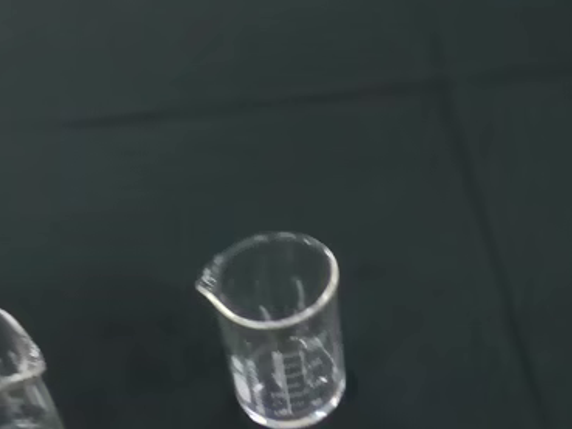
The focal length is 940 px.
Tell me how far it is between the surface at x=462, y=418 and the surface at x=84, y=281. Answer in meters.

I get 0.265 m.

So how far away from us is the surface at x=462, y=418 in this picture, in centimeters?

The surface at x=462, y=418 sits about 53.3 cm away.

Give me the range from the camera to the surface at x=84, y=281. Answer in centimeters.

Around 64.0 cm.

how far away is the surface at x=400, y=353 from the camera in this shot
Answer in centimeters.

The depth is 57.0 cm.

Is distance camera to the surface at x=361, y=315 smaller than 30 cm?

No

